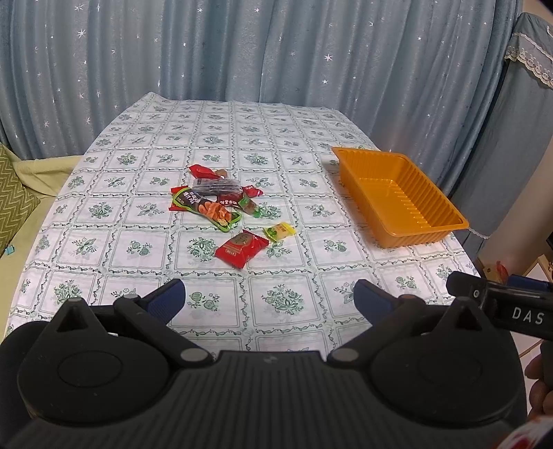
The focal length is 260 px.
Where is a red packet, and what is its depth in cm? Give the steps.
Location: (244, 245)
Opposite edges: (226, 261), (256, 235)
Span in the image = sqrt((256 - 226)^2 + (261 - 235)^2) = 40 px
True span ≈ 5.6 cm
Distance from the camera = focal length * true span / span in the image = 260 * 5.6 / 40 = 36.4 cm
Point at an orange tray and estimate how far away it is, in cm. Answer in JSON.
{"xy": [404, 209], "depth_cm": 50.9}
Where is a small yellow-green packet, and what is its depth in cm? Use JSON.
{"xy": [283, 229], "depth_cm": 40.5}
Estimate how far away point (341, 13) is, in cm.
71.1
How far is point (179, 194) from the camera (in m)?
0.42
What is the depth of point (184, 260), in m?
0.35
